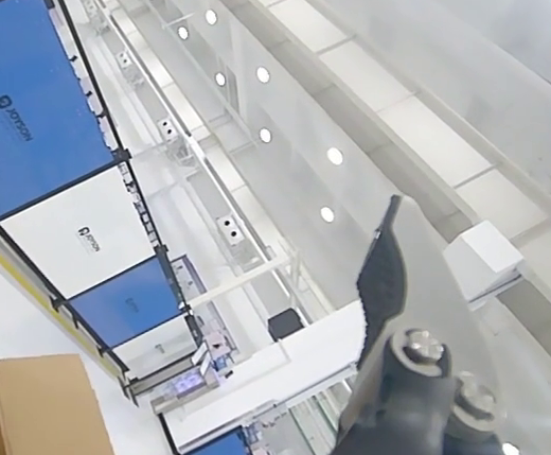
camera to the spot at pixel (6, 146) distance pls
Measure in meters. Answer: 2.81
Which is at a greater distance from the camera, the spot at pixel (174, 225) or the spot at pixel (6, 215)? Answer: spot at pixel (174, 225)
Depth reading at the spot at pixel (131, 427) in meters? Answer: 4.89
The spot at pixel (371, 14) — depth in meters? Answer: 6.01
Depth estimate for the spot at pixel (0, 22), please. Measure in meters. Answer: 2.21
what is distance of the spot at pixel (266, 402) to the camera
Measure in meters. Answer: 6.19
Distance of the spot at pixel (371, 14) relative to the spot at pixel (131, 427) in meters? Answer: 5.14
